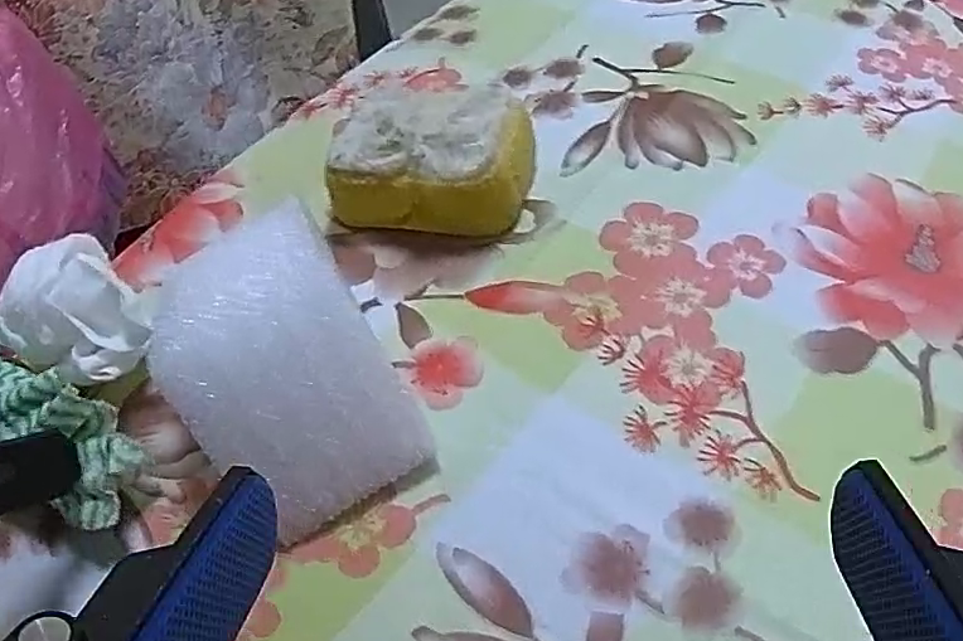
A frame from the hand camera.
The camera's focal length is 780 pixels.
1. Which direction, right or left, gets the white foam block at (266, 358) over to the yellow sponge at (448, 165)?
right
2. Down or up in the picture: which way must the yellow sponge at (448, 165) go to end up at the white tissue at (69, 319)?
down
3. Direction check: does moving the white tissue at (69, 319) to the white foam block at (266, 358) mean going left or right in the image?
right
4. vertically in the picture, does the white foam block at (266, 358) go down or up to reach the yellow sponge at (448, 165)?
up
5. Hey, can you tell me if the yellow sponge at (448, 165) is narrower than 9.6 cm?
yes
